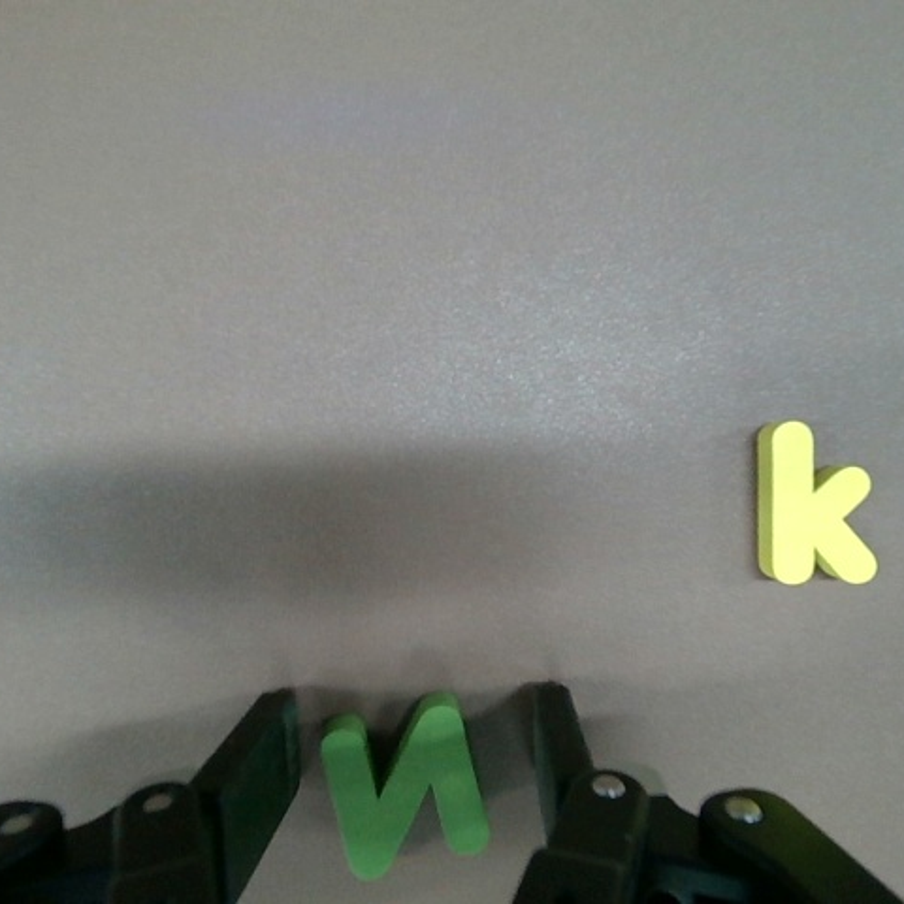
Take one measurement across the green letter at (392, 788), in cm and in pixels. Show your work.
Physical span ≈ 2.9 cm
Edges: (334, 803), (473, 768)
Apparent span = √((473 - 334)² + (803 - 768)²) = 143 px
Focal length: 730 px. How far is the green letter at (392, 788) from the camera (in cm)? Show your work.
Distance = focal length · physical span / apparent span = 730 · 2.9 / 143 = 14.8 cm
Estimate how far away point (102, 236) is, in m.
0.148
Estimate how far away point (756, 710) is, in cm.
15.5
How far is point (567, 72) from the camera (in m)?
0.151
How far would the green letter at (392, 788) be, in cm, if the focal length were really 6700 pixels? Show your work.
Distance = focal length · physical span / apparent span = 6700 · 2.9 / 143 = 135.9 cm
